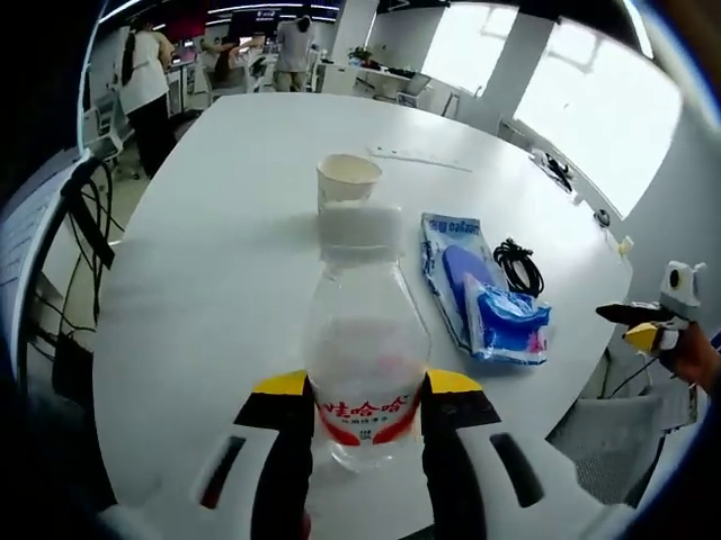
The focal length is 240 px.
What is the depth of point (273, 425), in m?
0.063
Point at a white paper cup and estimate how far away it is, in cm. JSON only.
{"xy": [347, 183], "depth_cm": 22.7}
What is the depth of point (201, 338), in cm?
17.4
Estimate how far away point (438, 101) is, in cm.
277.5
